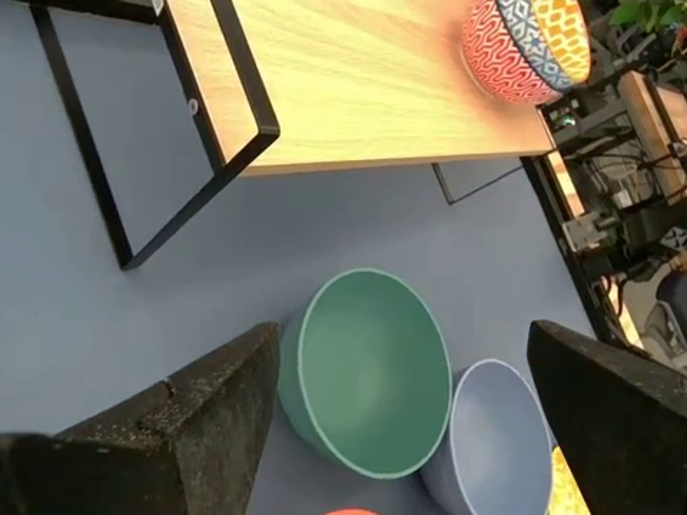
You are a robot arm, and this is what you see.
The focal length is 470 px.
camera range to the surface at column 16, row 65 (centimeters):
30.8
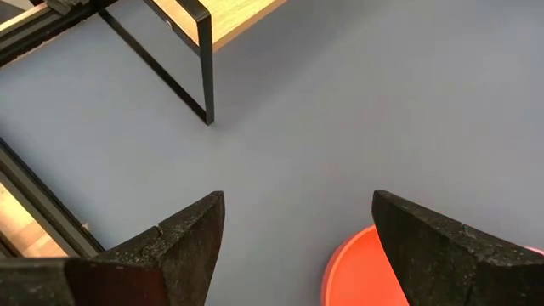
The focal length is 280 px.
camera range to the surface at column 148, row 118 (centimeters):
32.0
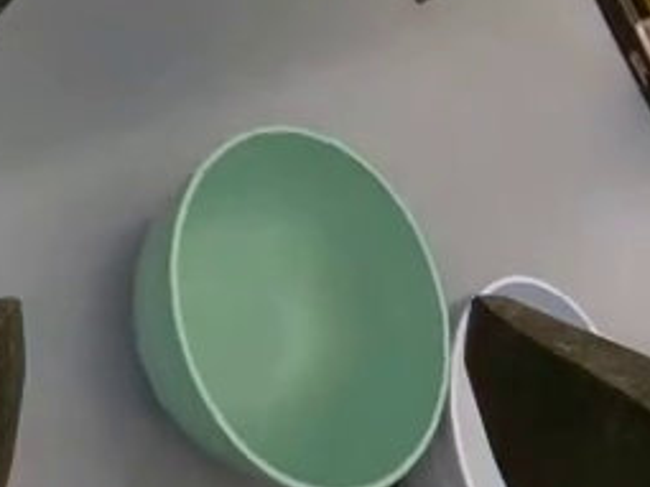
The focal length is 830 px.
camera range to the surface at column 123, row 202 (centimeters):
37.1
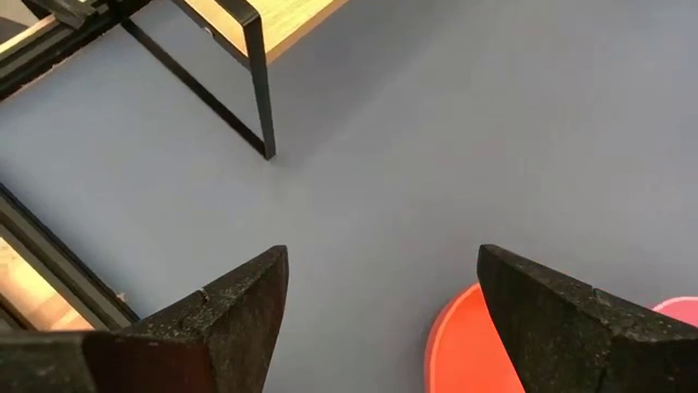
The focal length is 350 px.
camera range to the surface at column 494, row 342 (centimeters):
31.7
